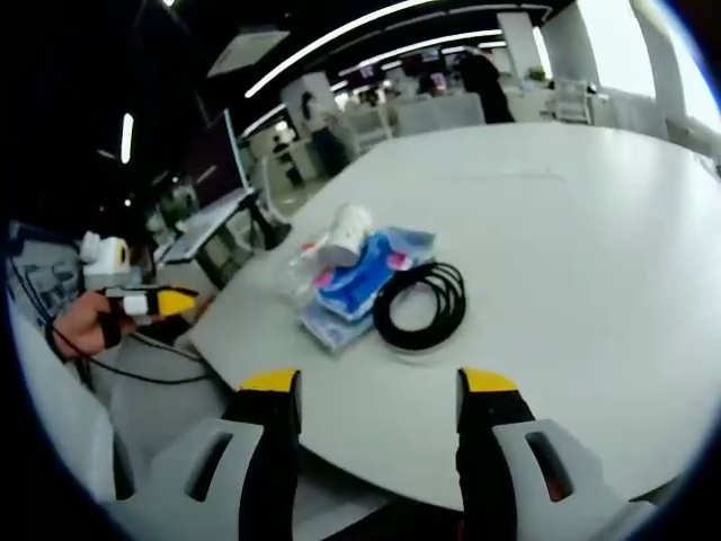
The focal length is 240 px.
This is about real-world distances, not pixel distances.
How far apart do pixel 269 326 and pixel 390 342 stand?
21.3cm

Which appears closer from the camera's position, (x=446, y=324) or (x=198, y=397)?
(x=446, y=324)

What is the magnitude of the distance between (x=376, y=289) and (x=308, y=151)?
4085 millimetres

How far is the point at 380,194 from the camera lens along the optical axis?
580 millimetres

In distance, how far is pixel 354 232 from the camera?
1.105 ft

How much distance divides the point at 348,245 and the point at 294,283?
0.154 meters

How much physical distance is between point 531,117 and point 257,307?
3.527 meters

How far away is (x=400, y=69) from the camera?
2536mm

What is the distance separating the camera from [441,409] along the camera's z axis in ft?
0.590

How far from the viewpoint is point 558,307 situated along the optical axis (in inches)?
7.86

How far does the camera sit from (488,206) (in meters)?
0.381

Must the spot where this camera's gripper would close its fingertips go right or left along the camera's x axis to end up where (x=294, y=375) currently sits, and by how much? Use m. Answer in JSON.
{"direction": "left", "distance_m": 0.045}

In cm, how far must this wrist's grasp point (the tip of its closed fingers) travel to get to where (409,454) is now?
11.3

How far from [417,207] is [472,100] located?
2.905ft

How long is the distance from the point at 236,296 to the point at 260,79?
4.743 m

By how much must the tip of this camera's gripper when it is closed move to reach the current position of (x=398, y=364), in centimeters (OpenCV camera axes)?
(1.7, 4.8, 10.5)

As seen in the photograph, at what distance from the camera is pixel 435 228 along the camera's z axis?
15.33 inches

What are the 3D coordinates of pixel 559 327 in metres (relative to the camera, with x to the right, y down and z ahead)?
(0.193, 0.064, 0.184)

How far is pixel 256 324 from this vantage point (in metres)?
0.368

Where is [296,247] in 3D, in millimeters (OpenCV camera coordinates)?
(-168, -40, 521)

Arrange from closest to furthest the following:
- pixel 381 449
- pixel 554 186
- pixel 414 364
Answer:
pixel 381 449, pixel 414 364, pixel 554 186

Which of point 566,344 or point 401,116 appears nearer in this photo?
point 566,344

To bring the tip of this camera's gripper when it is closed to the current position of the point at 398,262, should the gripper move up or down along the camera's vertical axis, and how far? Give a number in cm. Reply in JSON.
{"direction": "up", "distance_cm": 5.9}

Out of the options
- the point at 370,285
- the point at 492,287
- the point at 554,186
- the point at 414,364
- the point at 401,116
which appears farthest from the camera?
the point at 401,116

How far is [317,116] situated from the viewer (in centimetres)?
304.8

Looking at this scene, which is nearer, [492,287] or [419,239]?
[492,287]

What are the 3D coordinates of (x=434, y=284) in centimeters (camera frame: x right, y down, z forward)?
(7.6, 2.4, 28.2)
